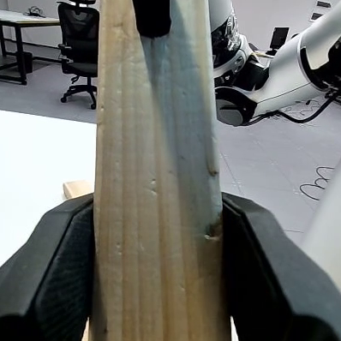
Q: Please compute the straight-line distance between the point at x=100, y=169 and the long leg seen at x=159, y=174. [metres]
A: roughly 0.019 metres
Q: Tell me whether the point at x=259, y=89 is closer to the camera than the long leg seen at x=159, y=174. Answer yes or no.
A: no
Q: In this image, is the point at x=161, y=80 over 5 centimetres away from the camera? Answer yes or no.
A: yes
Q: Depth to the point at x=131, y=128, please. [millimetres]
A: 84 millimetres or so.
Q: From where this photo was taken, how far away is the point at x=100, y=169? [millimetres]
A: 82 millimetres, roughly.
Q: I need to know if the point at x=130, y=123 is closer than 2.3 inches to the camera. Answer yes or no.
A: no
